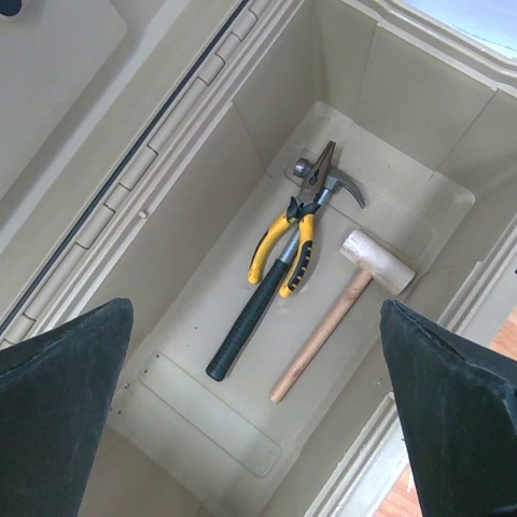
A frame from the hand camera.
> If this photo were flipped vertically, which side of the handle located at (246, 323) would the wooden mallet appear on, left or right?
right
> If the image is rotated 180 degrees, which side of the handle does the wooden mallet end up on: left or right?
left
